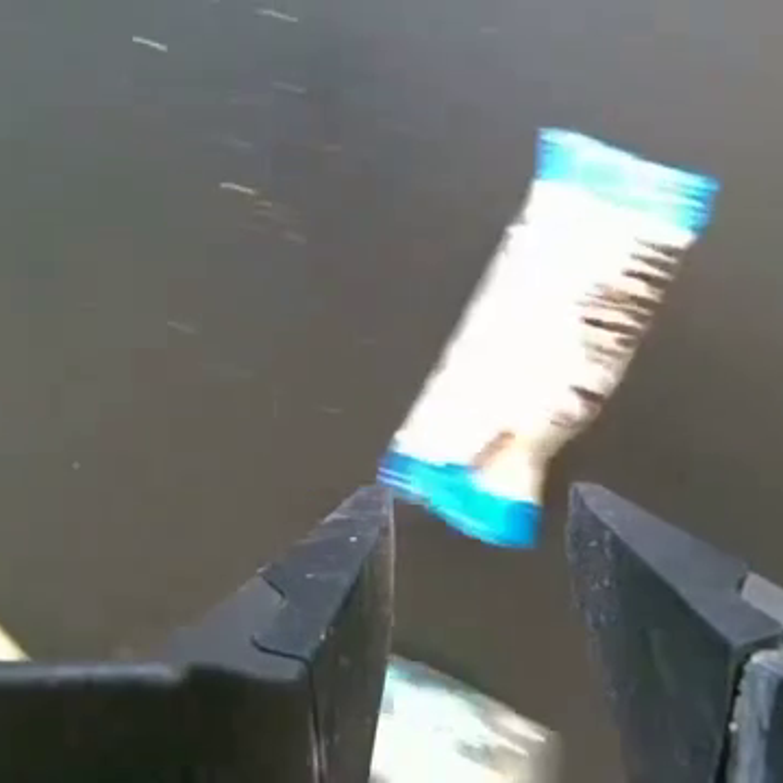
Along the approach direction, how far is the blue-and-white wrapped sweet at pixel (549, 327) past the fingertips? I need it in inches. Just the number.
2.4

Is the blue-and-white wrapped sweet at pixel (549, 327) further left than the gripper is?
No.

